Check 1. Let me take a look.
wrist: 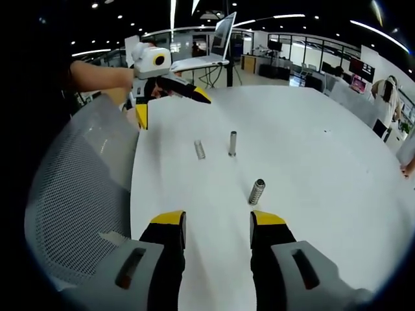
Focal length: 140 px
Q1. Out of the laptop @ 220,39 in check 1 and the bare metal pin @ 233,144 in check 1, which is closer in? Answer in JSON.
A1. {"answer": "bare metal pin"}

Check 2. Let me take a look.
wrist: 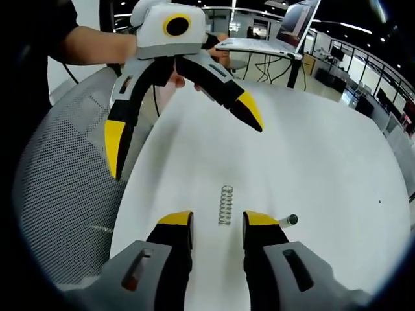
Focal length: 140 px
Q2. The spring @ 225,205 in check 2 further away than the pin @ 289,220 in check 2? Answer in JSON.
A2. {"answer": true}

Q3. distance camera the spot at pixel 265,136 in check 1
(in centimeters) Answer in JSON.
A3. {"answer_cm": 34.2}

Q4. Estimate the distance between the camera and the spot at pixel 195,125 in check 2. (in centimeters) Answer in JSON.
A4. {"answer_cm": 27.6}

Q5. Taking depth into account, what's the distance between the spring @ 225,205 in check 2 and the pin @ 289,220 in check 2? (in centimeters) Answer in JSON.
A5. {"answer_cm": 8.7}

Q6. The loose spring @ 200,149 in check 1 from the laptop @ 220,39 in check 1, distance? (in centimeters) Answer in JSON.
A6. {"answer_cm": 58.8}

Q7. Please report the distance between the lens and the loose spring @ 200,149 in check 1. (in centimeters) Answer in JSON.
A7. {"answer_cm": 30.6}

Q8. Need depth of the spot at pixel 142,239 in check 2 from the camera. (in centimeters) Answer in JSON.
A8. {"answer_cm": 13.6}

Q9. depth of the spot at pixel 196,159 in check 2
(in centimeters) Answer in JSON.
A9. {"answer_cm": 22.1}

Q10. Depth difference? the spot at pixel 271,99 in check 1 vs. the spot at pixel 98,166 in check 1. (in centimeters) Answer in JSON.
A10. {"answer_cm": 34.7}

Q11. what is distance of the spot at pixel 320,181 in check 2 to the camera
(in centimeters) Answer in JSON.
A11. {"answer_cm": 18.9}

